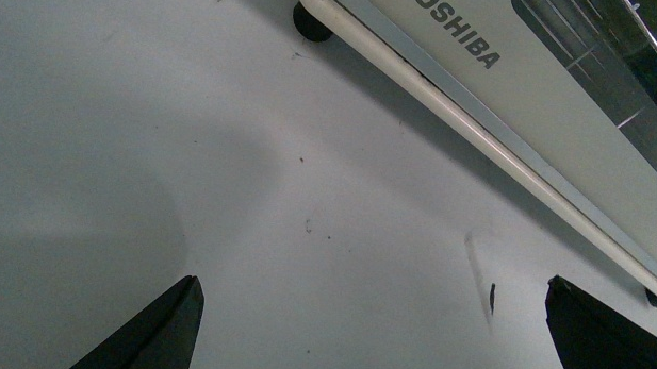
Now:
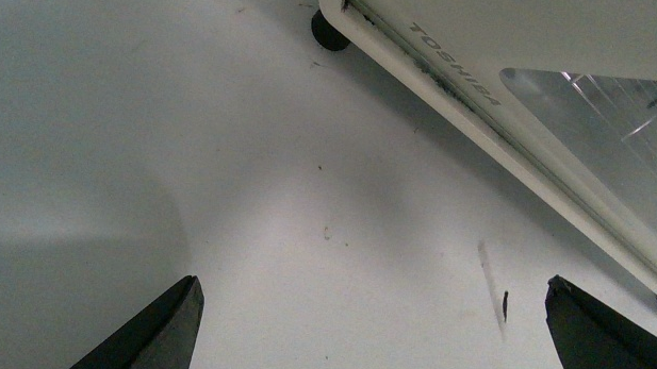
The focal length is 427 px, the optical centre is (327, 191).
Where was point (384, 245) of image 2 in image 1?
[368, 237]
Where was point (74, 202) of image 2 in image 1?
[42, 194]
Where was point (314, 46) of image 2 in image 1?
[296, 37]
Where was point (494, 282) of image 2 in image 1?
[481, 275]
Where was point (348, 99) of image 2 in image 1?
[331, 90]
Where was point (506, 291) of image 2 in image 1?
[493, 284]
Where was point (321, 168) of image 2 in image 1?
[302, 160]
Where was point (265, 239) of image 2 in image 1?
[244, 232]
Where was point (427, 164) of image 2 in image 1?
[412, 156]
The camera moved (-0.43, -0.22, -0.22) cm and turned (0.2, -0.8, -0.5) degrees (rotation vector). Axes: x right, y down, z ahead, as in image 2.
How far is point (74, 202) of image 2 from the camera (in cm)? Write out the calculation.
Match in image 1: (42, 194)
Lens distortion: small
With the camera's turn undone = (42, 194) rotated by (-0.2, 0.8, 0.5) degrees = (51, 193)
Parallax in x = 51 - 74 = -23 px
Pixels from centre = 51 - 327 = -276 px
Depth = (focal length · move right - pixels from centre · move ahead) / parallax = (427 · (-0.43) - (-276) · (-0.22)) / (-23) = (-183.61 - 60.72) / (-23) = -244.33 / (-23) = 10.6 cm
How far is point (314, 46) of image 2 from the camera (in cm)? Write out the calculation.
Match in image 1: (296, 37)
Lens distortion: small
With the camera's turn undone = (296, 37) rotated by (-0.2, 0.8, 0.5) degrees = (303, 39)
Parallax in x = 303 - 314 = -11 px
Pixels from centre = 303 - 327 = -24 px
Depth = (focal length · move right - pixels from centre · move ahead) / parallax = (427 · (-0.43) - (-24) · (-0.22)) / (-11) = (-183.61 - 5.28) / (-11) = -188.89 / (-11) = 17.2 cm
